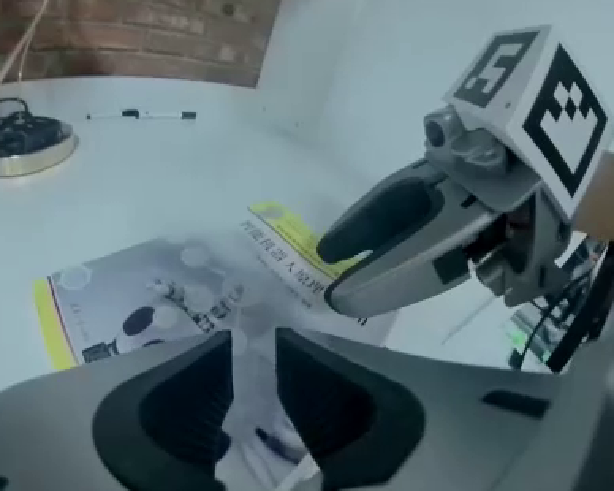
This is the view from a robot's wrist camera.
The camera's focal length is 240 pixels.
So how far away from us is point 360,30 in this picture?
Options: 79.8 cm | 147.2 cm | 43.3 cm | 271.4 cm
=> 43.3 cm
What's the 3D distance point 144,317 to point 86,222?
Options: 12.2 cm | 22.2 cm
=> 12.2 cm
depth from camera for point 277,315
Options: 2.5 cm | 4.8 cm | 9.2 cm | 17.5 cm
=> 17.5 cm
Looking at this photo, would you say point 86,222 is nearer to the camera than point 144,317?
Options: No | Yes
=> No
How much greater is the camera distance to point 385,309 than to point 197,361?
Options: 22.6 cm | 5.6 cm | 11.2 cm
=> 5.6 cm
